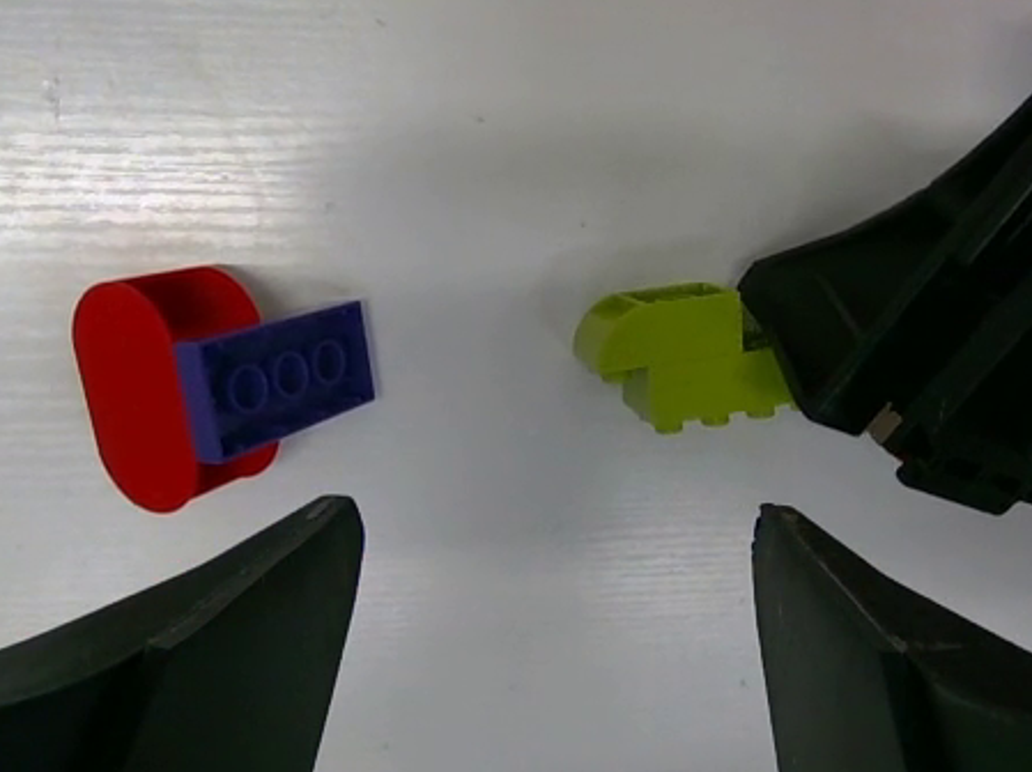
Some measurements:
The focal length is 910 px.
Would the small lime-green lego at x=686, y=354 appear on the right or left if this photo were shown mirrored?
left
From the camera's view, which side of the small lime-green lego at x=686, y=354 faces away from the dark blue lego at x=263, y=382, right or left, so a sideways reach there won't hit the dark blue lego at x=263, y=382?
right
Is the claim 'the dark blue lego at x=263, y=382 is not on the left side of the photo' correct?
no
